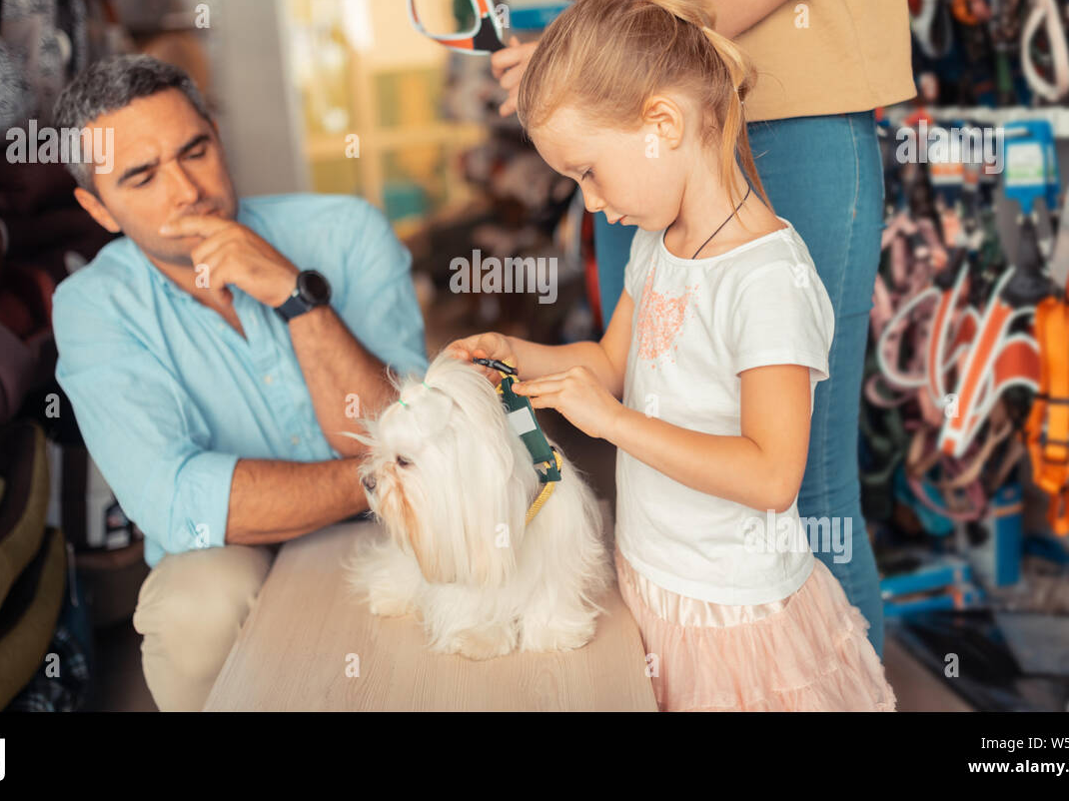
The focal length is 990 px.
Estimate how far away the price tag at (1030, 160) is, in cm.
259.6
